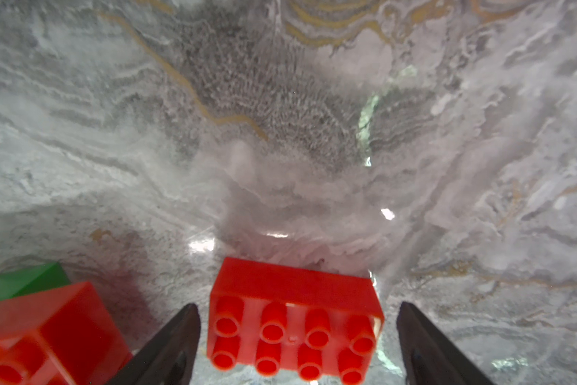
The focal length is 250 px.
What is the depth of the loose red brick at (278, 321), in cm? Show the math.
Actual span ≈ 6.1 cm
Opposite edges: (208, 311), (379, 337)
Apparent span = √((379 − 208)² + (337 − 311)²) = 173 px
Distance = focal length × actual span ÷ apparent span = 250 × 6.1 ÷ 173 = 8.8 cm
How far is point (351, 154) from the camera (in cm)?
9.0
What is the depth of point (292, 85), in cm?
8.2
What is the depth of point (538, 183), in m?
0.093
